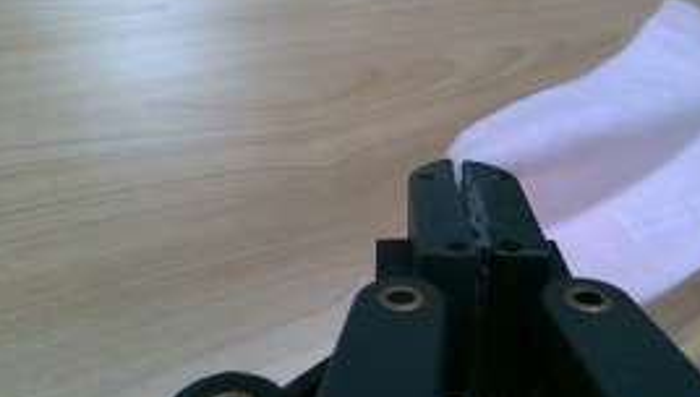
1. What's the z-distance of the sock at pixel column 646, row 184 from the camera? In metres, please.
The sock at pixel column 646, row 184 sits about 0.159 m away.
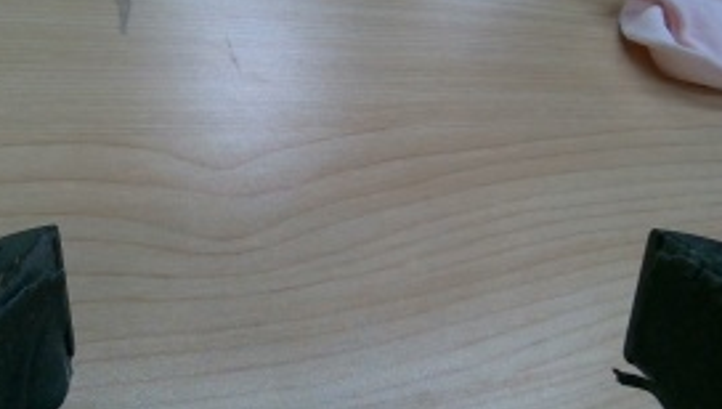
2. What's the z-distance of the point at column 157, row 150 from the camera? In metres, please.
The point at column 157, row 150 sits about 0.154 m away.
